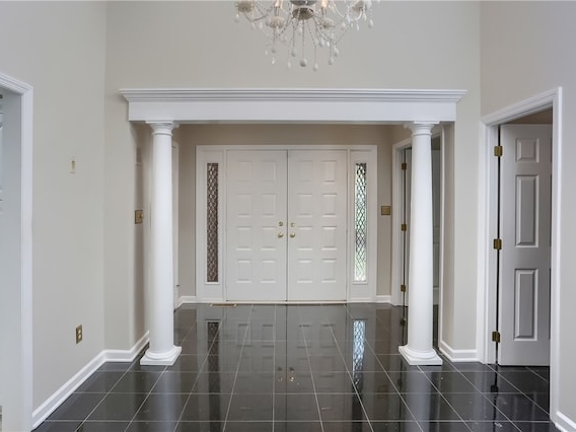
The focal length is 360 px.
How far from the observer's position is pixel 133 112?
9.98 feet

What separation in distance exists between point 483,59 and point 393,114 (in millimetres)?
888

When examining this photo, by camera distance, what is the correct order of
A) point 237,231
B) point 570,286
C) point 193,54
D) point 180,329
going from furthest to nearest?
1. point 237,231
2. point 180,329
3. point 193,54
4. point 570,286

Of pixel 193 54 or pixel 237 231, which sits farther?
pixel 237 231

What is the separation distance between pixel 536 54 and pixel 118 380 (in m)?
3.83

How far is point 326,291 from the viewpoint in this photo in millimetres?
4826

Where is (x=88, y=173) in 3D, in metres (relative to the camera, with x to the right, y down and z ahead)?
(-1.57, -0.33, 2.86)

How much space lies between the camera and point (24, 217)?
2113mm

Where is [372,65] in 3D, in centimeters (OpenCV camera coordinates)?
(73, -130, 308)

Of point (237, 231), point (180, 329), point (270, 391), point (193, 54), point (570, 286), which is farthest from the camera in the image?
point (237, 231)

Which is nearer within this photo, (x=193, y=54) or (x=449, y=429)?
(x=449, y=429)

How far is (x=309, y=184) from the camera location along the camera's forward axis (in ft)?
15.7

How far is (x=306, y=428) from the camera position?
85.7 inches

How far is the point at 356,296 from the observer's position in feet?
15.8

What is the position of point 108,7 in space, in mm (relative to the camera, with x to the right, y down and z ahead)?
(-1527, -1769, 3079)

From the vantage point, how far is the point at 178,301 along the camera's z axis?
4.77 m

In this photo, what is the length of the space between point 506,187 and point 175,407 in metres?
3.04

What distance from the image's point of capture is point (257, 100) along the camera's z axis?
303 cm

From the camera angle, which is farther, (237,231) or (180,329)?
(237,231)

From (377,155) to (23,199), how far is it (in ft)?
12.7

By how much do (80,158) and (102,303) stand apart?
1239 millimetres

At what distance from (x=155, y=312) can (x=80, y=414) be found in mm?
880

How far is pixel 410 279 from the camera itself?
3.16 metres
